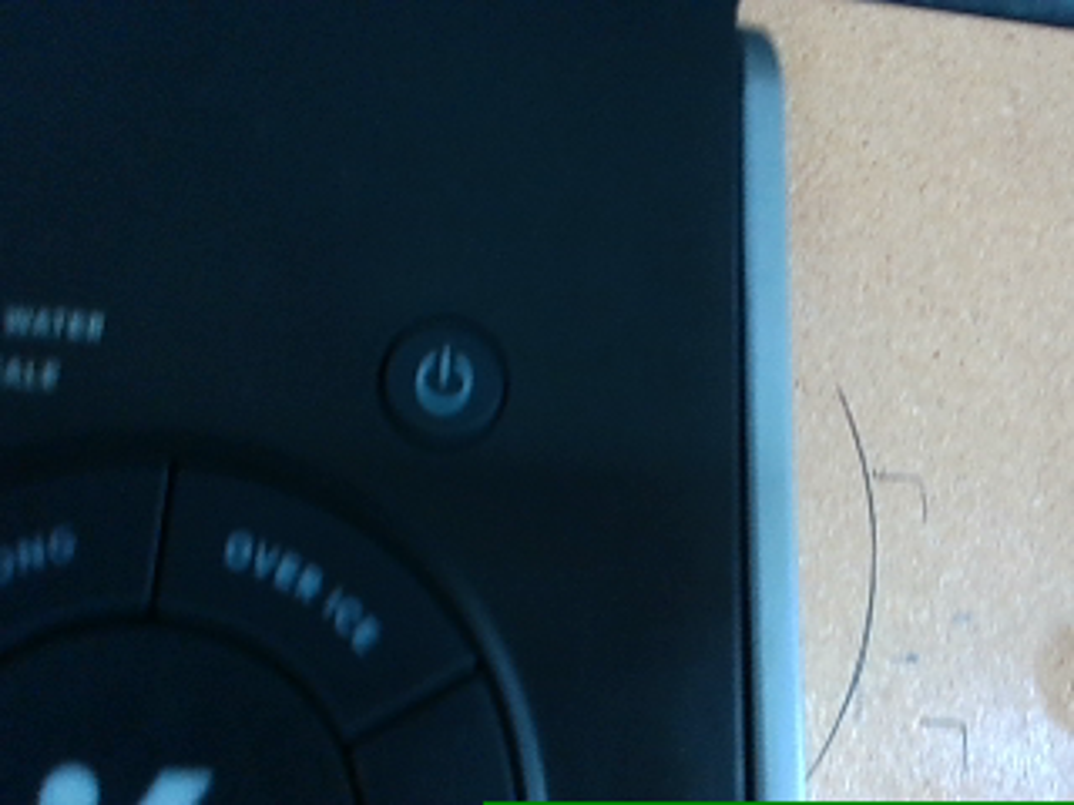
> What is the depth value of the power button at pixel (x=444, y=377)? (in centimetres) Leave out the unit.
10.0
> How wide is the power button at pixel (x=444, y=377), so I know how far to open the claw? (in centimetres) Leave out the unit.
1.2
